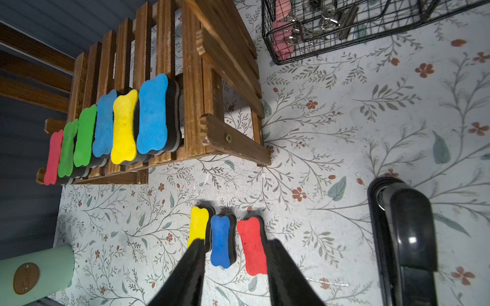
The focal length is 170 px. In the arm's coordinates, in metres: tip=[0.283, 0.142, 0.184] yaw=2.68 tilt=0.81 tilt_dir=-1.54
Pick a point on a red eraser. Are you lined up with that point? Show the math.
Red eraser: pixel (249, 227)
Spot straight below the gripper: (292, 214)
Error right in the picture ≈ -0.060 m
Error up in the picture ≈ -0.019 m
Picture right, in the arm's axes = (cos(yaw), sin(yaw)) = (cos(2.68), sin(2.68)) = (-0.895, 0.445)
Picture up, in the arm's axes = (-sin(yaw), cos(yaw)) = (-0.445, -0.895)
Move = error right * picture right + error up * picture up = -0.060 * (-0.895, 0.445) + (-0.019) * (-0.445, -0.895) = (0.062, -0.010) m
New position = tip + move = (0.283, 0.142) + (0.062, -0.010) = (0.345, 0.132) m
Length of the move = sqrt(0.062^2 + (-0.010)^2) = 0.063 m
Lined up (within 0.02 m)? 0.063 >= 0.02, so no
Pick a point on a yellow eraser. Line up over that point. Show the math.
Yellow eraser: pixel (123, 152)
Spot straight below the gripper: (292, 214)
Error right in the picture ≈ -0.131 m
Error up in the picture ≈ 0.063 m
Picture right, in the arm's axes = (cos(yaw), sin(yaw)) = (cos(2.68), sin(2.68)) = (-0.895, 0.445)
Picture up, in the arm's axes = (-sin(yaw), cos(yaw)) = (-0.445, -0.895)
Move = error right * picture right + error up * picture up = -0.131 * (-0.895, 0.445) + 0.063 * (-0.445, -0.895) = (0.089, -0.115) m
New position = tip + move = (0.283, 0.142) + (0.089, -0.115) = (0.372, 0.027) m
Length of the move = sqrt(0.089^2 + (-0.115)^2) = 0.145 m
Already lined up (within 0.02 m)? 0.145 >= 0.02, so no
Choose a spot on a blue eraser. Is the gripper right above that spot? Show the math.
Blue eraser: pixel (104, 123)
Spot straight below the gripper: (292, 214)
Error right in the picture ≈ -0.173 m
Error up in the picture ≈ 0.098 m
Picture right, in the arm's axes = (cos(yaw), sin(yaw)) = (cos(2.68), sin(2.68)) = (-0.895, 0.445)
Picture up, in the arm's axes = (-sin(yaw), cos(yaw)) = (-0.445, -0.895)
Move = error right * picture right + error up * picture up = -0.173 * (-0.895, 0.445) + 0.098 * (-0.445, -0.895) = (0.111, -0.165) m
New position = tip + move = (0.283, 0.142) + (0.111, -0.165) = (0.394, -0.023) m
Length of the move = sqrt(0.111^2 + (-0.165)^2) = 0.199 m
Lined up (within 0.02 m)? 0.199 >= 0.02, so no
